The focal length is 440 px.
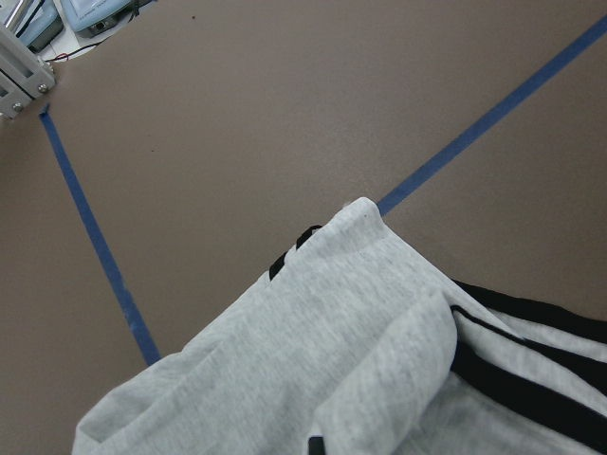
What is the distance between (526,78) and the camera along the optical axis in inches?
11.20

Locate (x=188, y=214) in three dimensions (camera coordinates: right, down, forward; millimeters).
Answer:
(-86, -8, 322)

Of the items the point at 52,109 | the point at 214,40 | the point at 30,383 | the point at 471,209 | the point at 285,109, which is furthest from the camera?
the point at 52,109

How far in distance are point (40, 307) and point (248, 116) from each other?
214 millimetres

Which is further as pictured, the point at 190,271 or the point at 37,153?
the point at 37,153

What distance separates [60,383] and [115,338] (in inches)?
1.75

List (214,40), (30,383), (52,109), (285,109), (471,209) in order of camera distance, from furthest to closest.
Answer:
(52,109) → (214,40) → (285,109) → (30,383) → (471,209)

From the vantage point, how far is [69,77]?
1.577ft

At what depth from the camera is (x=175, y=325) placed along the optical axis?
27.6cm

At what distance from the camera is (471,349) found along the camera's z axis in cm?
24.4

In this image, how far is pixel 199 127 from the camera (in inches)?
14.54

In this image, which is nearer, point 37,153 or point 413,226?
point 413,226

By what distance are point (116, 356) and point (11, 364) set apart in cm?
8.8

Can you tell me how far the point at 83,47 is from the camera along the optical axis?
73.3 cm

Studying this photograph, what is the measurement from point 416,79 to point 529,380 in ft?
0.687

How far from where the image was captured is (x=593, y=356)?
0.648 ft

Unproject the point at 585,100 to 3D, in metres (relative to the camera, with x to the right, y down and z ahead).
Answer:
(0.169, -0.075, 0.262)

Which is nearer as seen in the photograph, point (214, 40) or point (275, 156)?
point (275, 156)

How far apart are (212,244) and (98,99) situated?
0.248 meters

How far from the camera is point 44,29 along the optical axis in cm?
76.2

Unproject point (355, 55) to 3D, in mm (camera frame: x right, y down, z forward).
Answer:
(40, -136, 350)

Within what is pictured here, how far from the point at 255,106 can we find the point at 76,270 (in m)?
0.189

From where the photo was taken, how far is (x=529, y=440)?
21.5cm
